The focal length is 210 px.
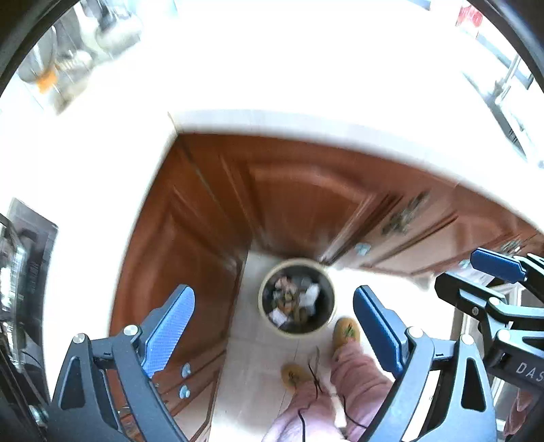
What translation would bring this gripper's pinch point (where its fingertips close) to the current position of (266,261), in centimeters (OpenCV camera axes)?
(-1.4, 9.2, 70.1)

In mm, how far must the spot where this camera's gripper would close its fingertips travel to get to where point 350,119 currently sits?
151

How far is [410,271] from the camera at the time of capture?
0.632 metres

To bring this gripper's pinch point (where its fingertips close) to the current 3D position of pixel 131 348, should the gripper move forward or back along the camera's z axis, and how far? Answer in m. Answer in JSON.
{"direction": "back", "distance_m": 0.074}

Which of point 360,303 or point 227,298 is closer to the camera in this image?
point 360,303

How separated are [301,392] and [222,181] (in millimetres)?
646

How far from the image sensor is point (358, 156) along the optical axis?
202 mm

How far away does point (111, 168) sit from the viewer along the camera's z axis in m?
0.153

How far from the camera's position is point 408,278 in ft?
2.540

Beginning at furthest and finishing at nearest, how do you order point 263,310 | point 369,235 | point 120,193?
point 263,310, point 369,235, point 120,193

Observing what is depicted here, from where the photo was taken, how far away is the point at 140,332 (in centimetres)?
6.7

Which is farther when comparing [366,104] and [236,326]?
[236,326]

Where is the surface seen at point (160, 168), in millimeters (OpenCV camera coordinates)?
(-137, -77, 229)

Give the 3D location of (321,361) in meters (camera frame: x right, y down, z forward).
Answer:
(0.202, 0.517, 0.691)

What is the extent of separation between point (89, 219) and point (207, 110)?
15.4 cm

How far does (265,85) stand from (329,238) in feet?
1.256

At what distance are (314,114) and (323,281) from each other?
1.910 ft

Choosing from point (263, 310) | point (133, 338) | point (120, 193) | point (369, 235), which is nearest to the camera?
point (133, 338)

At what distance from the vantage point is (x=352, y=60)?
19.3 centimetres

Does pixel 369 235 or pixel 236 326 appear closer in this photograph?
pixel 369 235

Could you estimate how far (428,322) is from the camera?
0.710m

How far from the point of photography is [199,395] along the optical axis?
1.488ft

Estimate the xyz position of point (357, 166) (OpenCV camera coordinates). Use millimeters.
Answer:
(100, -74, 219)

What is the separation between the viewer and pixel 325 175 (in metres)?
0.258

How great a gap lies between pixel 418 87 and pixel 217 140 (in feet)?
0.910

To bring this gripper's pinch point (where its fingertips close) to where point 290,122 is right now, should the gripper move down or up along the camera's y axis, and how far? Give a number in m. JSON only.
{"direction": "up", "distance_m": 0.137}

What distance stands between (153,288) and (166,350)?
21.2cm
